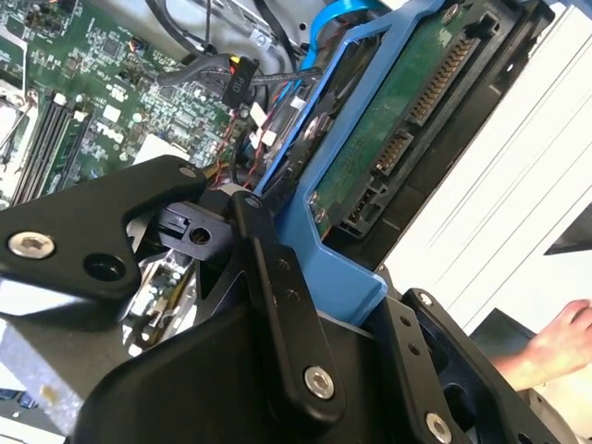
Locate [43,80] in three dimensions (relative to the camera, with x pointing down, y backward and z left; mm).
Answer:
(-133, -343, 238)

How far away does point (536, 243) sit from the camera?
1.636 feet

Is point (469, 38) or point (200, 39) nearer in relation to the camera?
point (469, 38)

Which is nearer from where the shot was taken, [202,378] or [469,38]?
[202,378]

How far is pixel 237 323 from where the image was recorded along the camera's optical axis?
0.259ft

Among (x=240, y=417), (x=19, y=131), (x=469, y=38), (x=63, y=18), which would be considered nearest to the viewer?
(x=240, y=417)

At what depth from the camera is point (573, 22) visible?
363 mm

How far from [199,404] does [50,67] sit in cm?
39.4

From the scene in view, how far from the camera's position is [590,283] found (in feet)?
2.139

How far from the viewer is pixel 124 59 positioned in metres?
0.344

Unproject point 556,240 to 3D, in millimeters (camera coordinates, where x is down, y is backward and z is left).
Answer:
(31, -538, -389)

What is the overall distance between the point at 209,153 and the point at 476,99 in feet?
1.031

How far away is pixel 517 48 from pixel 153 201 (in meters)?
0.103

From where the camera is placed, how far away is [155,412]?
2.13 inches

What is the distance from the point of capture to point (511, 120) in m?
0.407

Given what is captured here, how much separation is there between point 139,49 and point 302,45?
0.169 meters

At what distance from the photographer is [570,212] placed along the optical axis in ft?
1.549
